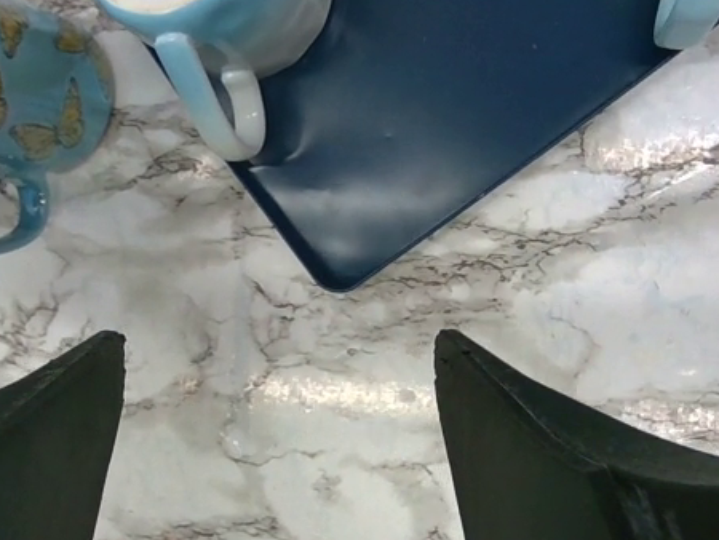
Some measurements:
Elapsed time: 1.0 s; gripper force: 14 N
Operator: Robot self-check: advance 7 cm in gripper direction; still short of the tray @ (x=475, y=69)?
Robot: yep
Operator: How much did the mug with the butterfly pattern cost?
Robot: The photo can't show its price.
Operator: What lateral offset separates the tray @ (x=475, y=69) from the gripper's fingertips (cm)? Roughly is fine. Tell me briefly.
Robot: For the tray @ (x=475, y=69): 8 cm right.
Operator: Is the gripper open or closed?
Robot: The gripper is open, with a wide gap between its two fingers.
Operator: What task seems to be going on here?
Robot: The robot seems to be handling mugs around a tray, perhaps moving them onto or off it.
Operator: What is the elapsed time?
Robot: 1.0 s
